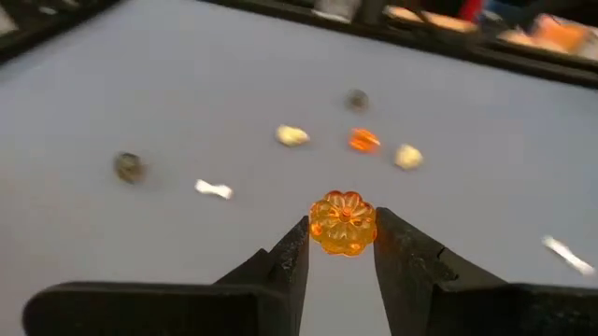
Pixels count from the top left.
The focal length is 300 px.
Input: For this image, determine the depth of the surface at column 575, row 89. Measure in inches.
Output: 16.3 in.
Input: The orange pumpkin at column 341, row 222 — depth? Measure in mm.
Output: 97 mm.
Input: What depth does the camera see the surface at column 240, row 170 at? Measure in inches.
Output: 10.0 in.
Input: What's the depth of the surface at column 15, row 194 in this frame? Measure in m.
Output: 0.215 m.
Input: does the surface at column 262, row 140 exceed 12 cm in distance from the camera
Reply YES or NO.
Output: YES.
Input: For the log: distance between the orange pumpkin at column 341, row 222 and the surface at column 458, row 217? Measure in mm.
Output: 191 mm.
